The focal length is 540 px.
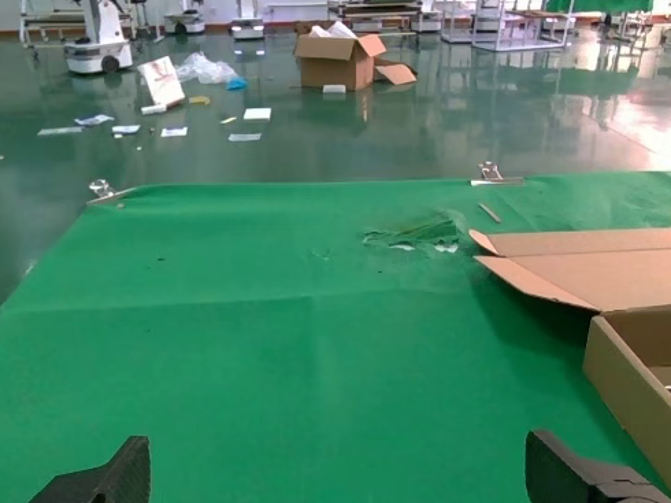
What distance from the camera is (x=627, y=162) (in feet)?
9.366

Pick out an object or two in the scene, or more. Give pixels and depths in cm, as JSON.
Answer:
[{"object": "mailer box wall", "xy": [652, 405], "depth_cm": 33.4}]

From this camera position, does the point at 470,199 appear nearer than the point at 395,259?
No

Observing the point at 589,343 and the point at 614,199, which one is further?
the point at 614,199

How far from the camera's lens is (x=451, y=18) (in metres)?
5.394

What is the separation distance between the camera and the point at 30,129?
334.9 centimetres

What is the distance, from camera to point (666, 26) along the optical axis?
561.0cm

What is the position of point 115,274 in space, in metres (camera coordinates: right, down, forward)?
(-0.229, 0.024, 0.555)

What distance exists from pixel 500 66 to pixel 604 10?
123.9 centimetres

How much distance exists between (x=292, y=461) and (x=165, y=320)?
0.648ft

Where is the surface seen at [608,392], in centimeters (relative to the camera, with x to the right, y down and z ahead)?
(19.0, 9.8, 38.2)

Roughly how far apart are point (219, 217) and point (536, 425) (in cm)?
44.3

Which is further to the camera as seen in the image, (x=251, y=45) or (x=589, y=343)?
(x=251, y=45)

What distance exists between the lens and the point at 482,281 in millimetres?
538

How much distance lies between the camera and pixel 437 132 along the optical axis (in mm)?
3268

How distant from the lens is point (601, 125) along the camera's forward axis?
3.322 meters

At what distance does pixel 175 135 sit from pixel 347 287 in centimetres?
303.8

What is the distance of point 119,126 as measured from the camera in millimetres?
3411
